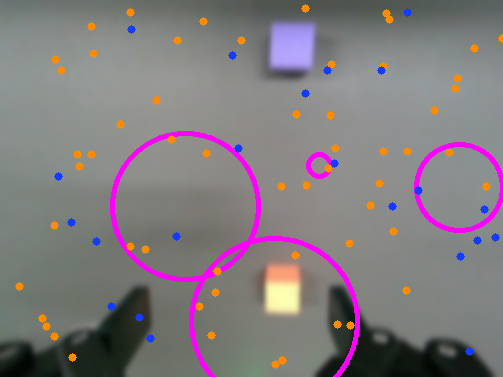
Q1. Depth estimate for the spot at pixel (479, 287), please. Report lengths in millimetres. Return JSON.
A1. {"answer_mm": 560}

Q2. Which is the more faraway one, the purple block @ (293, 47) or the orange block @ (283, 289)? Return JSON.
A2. {"answer": "orange block"}

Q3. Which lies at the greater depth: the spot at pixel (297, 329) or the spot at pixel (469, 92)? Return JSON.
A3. {"answer": "spot at pixel (297, 329)"}

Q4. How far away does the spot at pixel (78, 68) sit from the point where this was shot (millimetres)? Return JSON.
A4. {"answer_mm": 533}

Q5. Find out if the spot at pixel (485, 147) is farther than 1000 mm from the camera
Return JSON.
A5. {"answer": false}

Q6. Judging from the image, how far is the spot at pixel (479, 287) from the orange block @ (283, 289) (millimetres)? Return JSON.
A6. {"answer_mm": 367}

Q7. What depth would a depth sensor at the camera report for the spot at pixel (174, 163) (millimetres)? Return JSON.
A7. {"answer_mm": 558}

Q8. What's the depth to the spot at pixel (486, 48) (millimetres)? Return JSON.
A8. {"answer_mm": 465}

